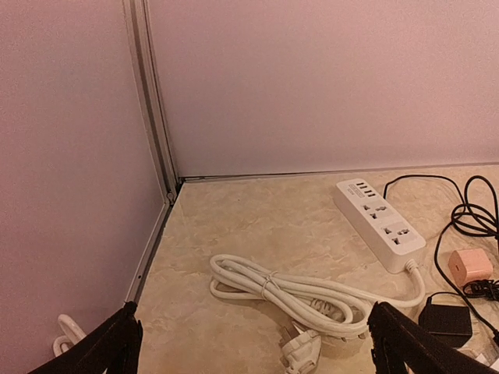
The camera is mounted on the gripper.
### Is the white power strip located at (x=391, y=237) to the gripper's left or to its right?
Easy: right.

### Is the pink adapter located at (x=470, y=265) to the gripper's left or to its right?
Easy: right.

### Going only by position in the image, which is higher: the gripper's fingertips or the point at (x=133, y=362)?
In the image, the gripper's fingertips appear higher than the point at (x=133, y=362).

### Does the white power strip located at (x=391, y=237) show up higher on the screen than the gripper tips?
Yes.

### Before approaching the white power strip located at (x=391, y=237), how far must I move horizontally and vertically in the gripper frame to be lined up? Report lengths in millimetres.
You'd move 159 mm to the right and 87 mm down.

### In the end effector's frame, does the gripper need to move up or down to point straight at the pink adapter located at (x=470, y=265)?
To aim directly at the pink adapter located at (x=470, y=265), the end effector must shift, in its own frame, down.

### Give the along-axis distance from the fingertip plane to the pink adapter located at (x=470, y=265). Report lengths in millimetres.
Approximately 102 mm.

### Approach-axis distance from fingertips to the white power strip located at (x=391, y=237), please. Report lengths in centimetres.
Approximately 16.4 cm.

